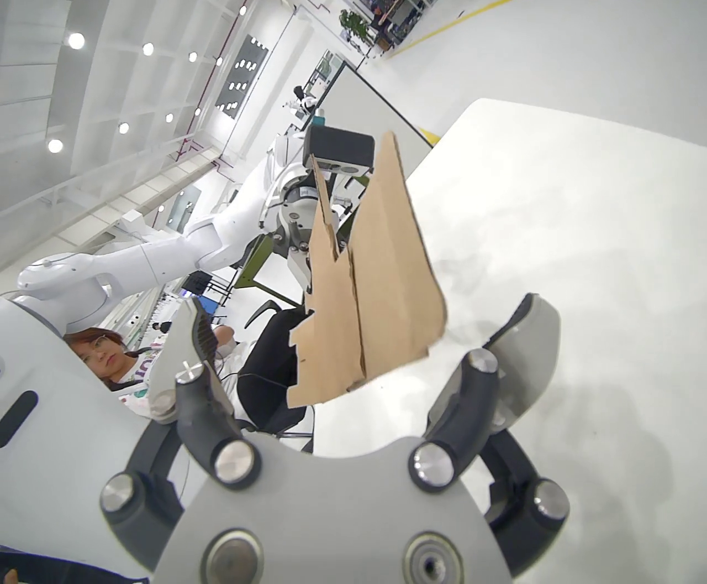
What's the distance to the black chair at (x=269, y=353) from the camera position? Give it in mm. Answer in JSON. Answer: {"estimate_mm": 832}
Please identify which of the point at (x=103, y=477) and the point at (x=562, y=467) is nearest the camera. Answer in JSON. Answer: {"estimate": "point at (x=562, y=467)"}
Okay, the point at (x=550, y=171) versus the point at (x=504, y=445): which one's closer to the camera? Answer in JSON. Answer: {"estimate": "point at (x=504, y=445)"}
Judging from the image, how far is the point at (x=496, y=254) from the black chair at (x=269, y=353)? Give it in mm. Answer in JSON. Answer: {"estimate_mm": 728}
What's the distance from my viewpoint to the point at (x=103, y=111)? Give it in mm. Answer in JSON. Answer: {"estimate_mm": 3839}
